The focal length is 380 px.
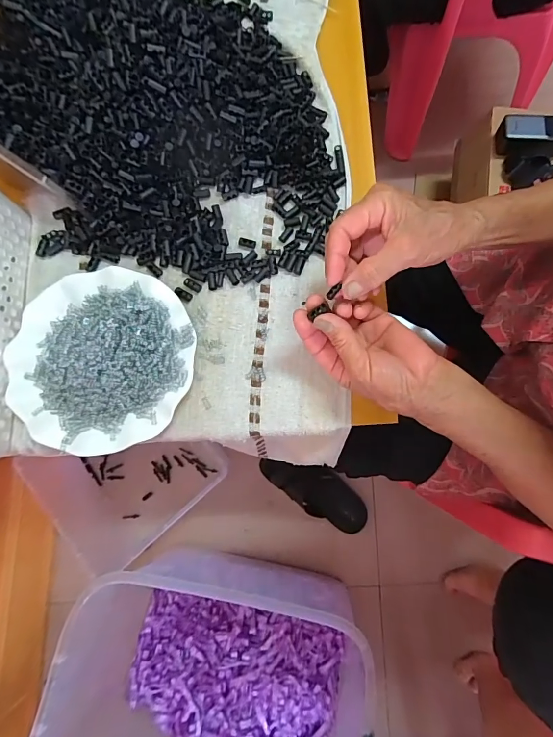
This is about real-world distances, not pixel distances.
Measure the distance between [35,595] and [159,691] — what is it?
0.309m

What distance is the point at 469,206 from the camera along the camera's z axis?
0.288 m

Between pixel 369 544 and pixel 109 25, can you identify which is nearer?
pixel 109 25

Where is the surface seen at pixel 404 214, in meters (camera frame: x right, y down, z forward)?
(0.104, -0.124, 0.281)

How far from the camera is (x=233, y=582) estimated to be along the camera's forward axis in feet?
2.436

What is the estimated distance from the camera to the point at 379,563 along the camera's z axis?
0.838 metres

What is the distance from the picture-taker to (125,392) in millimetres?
403

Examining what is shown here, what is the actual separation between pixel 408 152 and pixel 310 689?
3.923ft

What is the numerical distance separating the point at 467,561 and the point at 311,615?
1.328 ft

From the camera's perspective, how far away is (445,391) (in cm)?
31.3

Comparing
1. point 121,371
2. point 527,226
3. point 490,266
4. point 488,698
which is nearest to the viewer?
point 527,226

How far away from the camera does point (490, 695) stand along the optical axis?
0.688 m

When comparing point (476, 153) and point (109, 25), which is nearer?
point (109, 25)

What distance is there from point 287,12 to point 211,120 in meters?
0.203

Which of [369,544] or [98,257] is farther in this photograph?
[369,544]

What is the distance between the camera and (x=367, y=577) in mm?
832

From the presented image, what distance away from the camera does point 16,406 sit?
1.403ft

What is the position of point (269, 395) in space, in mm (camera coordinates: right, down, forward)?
(-1, 24, 408)

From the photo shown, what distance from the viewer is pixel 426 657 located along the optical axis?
36.51 inches

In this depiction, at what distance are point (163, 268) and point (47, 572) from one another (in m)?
0.780

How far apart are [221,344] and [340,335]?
0.152 metres

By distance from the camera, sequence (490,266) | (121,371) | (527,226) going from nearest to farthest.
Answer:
(527,226) → (121,371) → (490,266)

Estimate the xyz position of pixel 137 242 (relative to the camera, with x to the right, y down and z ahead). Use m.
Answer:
(-0.144, -0.142, 0.438)
